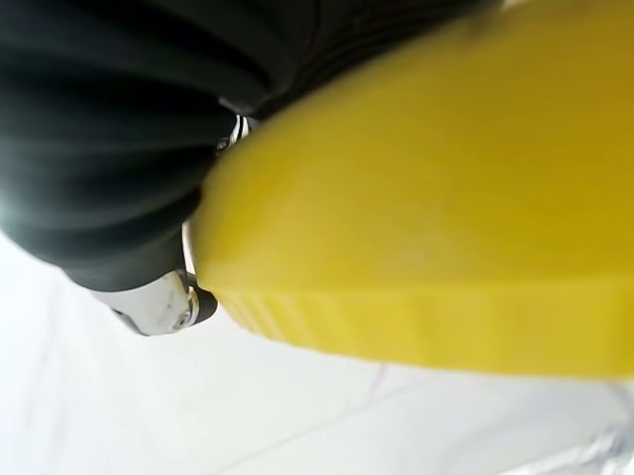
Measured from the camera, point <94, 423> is 66 cm away.
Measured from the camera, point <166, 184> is 5 cm away.
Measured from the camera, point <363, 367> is 55 cm away.
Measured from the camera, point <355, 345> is 6 cm away.
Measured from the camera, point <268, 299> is 6 cm away.
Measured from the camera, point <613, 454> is 37 cm away.
